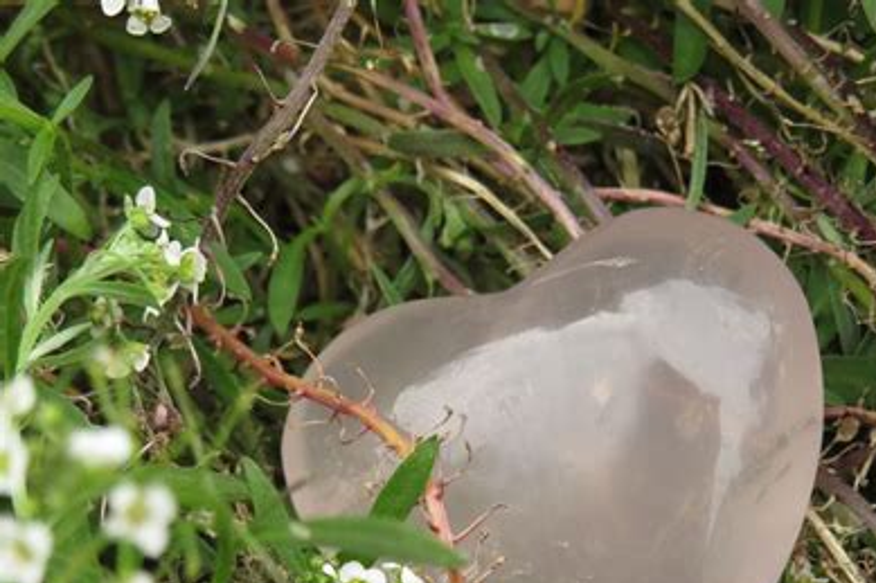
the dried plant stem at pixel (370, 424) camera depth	0.284 metres
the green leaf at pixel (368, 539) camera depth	0.225 metres
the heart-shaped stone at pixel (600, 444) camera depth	0.283 metres
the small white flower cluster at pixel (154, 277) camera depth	0.270 metres
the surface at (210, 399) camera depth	0.313 metres
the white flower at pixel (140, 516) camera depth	0.207 metres
